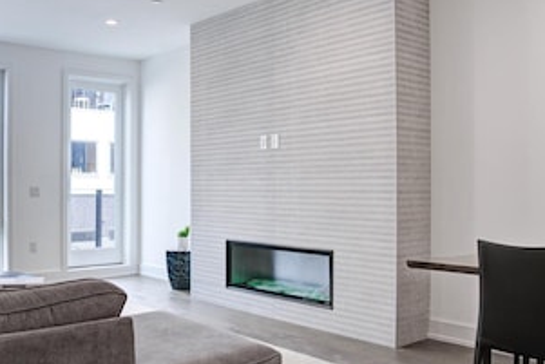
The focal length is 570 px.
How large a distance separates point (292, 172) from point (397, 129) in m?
1.00

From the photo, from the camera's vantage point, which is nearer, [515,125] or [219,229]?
[515,125]

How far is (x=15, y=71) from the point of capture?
6.14 m

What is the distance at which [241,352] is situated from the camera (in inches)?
93.1

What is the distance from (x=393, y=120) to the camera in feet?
14.1

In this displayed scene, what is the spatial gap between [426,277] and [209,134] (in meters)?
2.43

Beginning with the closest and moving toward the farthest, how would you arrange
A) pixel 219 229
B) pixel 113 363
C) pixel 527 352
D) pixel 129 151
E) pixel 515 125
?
pixel 113 363 → pixel 527 352 → pixel 515 125 → pixel 219 229 → pixel 129 151

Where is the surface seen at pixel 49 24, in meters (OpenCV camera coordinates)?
(-2.27, -1.61, 5.46)

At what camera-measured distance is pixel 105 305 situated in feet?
6.49

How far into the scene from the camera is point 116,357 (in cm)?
191

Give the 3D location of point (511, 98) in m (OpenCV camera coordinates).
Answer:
(1.60, -0.58, 4.26)

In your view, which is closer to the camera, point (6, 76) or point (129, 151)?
point (6, 76)

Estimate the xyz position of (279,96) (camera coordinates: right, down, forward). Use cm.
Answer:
(4, -75, 503)

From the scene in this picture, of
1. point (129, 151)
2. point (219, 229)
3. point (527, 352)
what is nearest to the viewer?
point (527, 352)

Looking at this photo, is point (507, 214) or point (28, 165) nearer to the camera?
point (507, 214)

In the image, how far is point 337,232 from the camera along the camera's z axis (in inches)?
182

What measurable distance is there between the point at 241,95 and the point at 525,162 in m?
2.40

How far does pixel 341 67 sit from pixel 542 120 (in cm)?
140

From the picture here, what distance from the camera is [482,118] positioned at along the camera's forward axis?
4388 mm

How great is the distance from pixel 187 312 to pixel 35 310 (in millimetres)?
3479

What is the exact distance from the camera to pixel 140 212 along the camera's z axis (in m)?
7.32

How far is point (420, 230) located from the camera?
14.8 feet

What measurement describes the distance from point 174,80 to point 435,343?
4.10 metres
